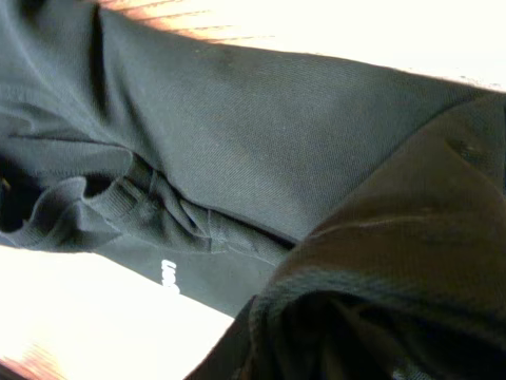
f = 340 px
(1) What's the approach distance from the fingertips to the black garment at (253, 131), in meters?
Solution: 0.090 meters
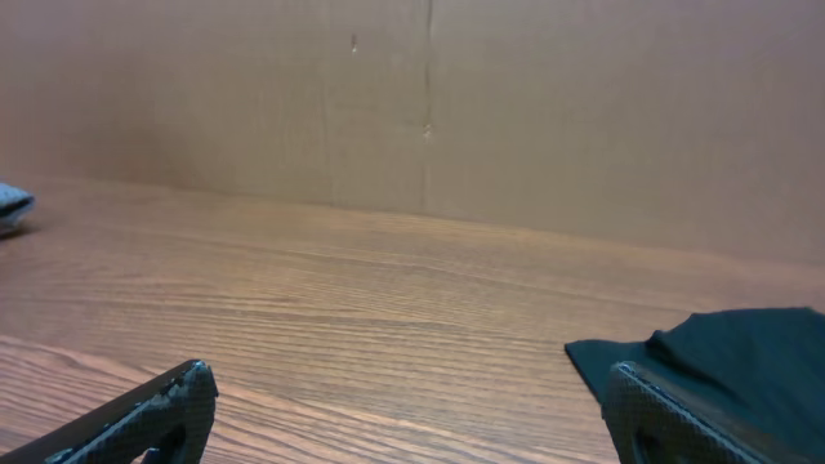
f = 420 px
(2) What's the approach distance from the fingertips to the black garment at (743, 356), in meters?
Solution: 0.215 meters
